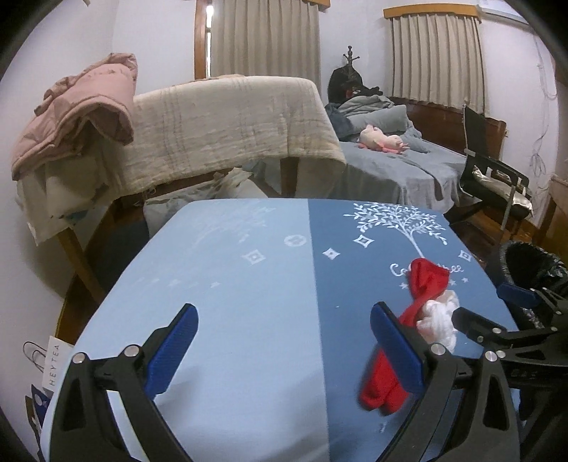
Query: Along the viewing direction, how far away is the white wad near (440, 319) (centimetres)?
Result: roughly 15 cm
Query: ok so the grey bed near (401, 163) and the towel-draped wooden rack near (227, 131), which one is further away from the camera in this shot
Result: the grey bed
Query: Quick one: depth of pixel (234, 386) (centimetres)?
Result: roughly 15 cm
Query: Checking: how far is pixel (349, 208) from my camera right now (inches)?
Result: roughly 16 in
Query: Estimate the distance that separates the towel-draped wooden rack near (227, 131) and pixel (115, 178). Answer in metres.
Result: roughly 0.35 m
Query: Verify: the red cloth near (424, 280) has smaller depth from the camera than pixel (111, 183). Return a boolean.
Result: true
